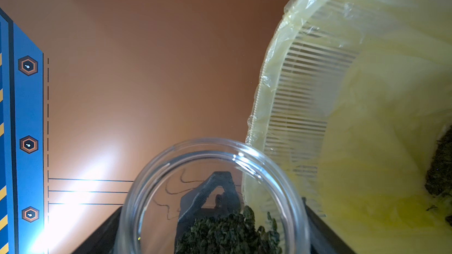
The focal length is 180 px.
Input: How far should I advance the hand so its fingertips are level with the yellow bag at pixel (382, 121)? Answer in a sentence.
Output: The forward distance from the fingertips along the gripper's pointing direction to the yellow bag at pixel (382, 121) is 149 mm.
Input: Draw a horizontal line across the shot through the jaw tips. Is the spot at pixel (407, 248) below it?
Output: Yes.
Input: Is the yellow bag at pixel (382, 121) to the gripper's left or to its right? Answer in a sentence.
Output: Aligning the TCP with the yellow bag at pixel (382, 121) requires a shift to the right.
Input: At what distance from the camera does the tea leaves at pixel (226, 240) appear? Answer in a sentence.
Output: The z-distance from the camera to the tea leaves at pixel (226, 240) is 72 mm.
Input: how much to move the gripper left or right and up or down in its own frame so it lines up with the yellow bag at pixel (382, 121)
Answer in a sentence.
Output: Aligning the claw with the yellow bag at pixel (382, 121) in the end effector's frame takes 221 mm right and 31 mm down.
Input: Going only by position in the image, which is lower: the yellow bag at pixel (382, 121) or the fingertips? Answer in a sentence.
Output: The fingertips are lower in the image.
